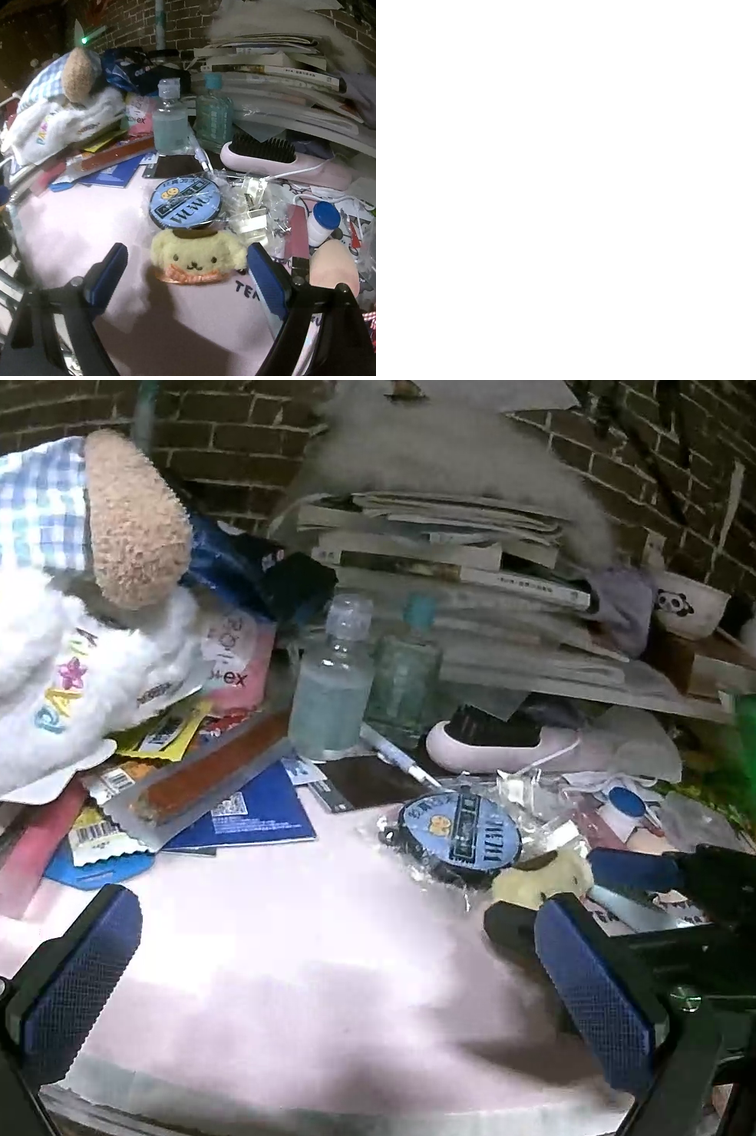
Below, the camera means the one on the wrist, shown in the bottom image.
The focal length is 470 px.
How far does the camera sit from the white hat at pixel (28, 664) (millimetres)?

134 mm

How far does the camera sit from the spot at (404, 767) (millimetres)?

322 mm

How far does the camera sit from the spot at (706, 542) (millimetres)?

623 mm

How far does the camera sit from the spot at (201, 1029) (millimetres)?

138 mm

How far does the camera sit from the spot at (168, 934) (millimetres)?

167 mm

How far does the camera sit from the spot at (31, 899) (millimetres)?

154 mm

